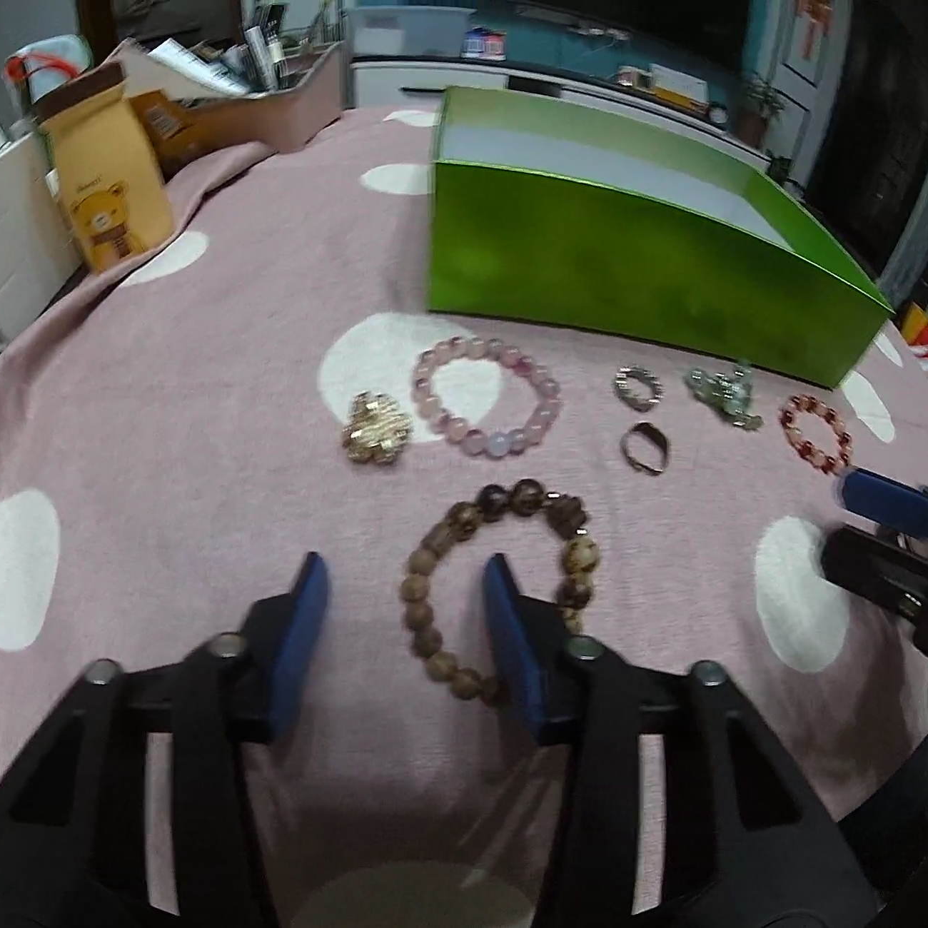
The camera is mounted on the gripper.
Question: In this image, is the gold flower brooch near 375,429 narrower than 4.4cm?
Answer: yes

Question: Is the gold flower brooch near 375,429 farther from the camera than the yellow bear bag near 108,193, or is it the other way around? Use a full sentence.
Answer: Of the pair the gold flower brooch near 375,429 and the yellow bear bag near 108,193, the one farther out is the yellow bear bag.

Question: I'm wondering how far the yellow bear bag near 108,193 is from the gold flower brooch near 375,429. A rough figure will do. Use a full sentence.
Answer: A string stretched from the gold flower brooch near 375,429 to the yellow bear bag near 108,193 would measure 23cm.

